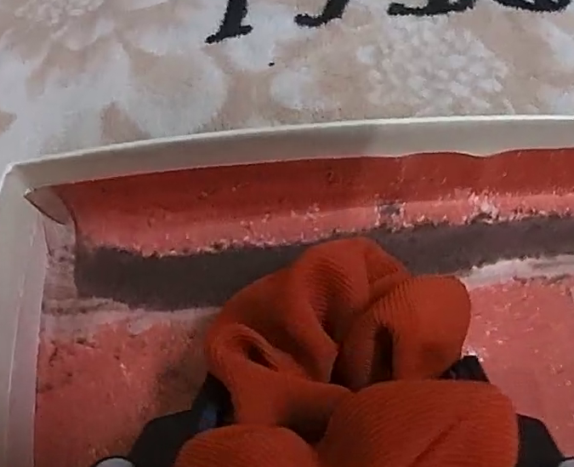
How far apart are the shallow white box at (0, 297) and the orange fabric scrunchie at (341, 425) in real space, point to point?

about 95 mm

From where this photo was taken, how far away is the orange fabric scrunchie at (341, 425)?

about 78 mm

which is deeper point (365, 303) or point (167, 341)

point (167, 341)

how far apart point (570, 317) and point (529, 101)

about 84 mm

Compared with the shallow white box at (0, 297), is point (529, 101) closer to the camera? Reply YES or NO.

NO

distance from camera to point (374, 412)?

about 76 mm

Need to know how much deeper point (273, 44) is than point (570, 317).

about 68 mm

